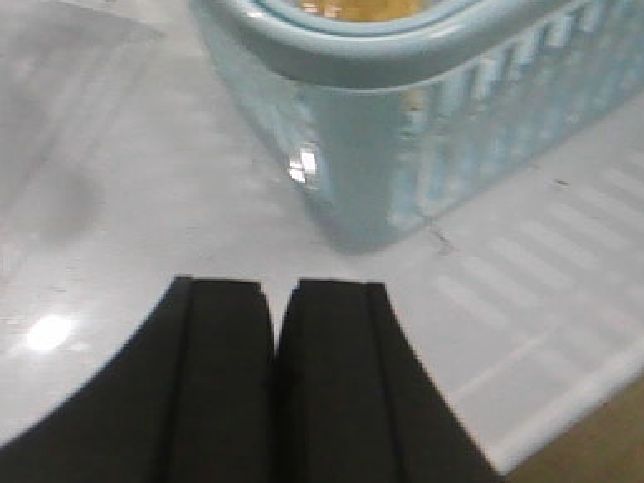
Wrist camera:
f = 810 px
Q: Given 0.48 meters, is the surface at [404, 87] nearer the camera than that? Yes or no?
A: yes
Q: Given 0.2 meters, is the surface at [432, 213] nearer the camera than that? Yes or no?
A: no
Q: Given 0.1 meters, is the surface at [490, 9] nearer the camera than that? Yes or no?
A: no
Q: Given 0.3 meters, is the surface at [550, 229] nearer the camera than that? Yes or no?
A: no
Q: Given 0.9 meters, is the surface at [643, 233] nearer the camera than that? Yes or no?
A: yes
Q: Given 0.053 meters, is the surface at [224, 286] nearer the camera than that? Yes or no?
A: no
